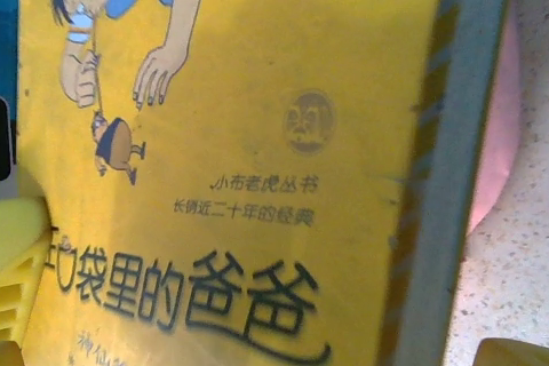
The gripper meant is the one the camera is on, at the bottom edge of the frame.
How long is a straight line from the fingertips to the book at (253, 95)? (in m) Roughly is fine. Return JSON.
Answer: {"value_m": 0.06}
